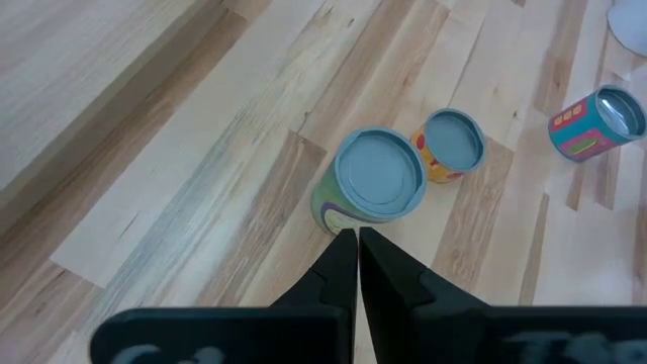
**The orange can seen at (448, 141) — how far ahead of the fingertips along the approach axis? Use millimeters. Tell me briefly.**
Looks like 208 millimeters.

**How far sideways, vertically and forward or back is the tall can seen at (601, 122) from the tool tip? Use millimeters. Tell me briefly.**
The fingertips need to go 267 millimeters right, 3 millimeters up and 234 millimeters forward.

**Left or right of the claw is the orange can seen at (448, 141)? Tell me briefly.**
Pretty sure it's right.

